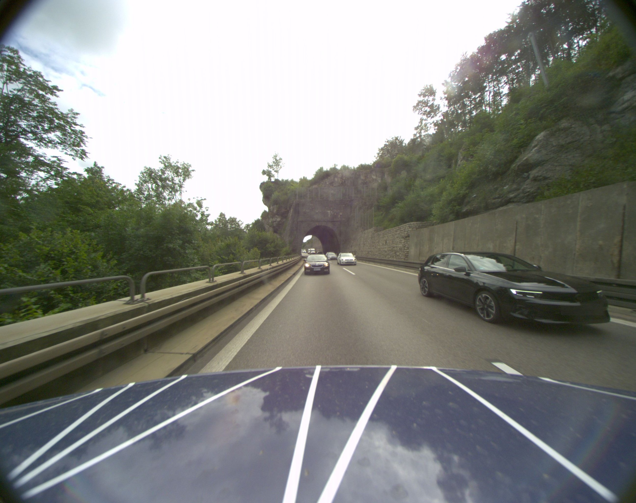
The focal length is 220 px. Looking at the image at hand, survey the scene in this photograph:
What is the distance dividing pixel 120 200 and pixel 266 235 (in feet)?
62.5

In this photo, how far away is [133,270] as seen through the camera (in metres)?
12.1

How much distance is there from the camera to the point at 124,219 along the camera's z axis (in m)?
13.3

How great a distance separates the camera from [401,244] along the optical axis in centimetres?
2063

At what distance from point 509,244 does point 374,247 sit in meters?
21.0

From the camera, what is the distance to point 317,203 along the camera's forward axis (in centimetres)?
5390

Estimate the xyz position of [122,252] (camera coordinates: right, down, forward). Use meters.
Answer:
(-11.18, -0.06, 12.71)

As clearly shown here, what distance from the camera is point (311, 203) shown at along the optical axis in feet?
177

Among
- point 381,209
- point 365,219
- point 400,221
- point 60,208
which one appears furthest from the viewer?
point 381,209

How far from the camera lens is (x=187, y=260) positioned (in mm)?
13438

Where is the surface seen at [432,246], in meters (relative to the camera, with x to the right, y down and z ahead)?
(7.55, -0.51, 14.87)

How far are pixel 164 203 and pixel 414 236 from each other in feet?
169

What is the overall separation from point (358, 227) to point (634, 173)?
35.8 metres

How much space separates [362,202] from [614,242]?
4771cm

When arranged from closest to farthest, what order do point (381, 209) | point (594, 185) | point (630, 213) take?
point (630, 213) → point (594, 185) → point (381, 209)

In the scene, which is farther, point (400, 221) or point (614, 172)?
point (400, 221)

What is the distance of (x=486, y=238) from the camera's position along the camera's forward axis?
394 inches

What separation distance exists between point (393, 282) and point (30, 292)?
1513 centimetres

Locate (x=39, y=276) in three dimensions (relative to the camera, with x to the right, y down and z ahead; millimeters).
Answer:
(-10715, 855, 8566)

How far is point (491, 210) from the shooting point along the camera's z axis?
13.4m

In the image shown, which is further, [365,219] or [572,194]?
[365,219]

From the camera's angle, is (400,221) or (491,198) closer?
(491,198)

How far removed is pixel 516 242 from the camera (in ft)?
27.9
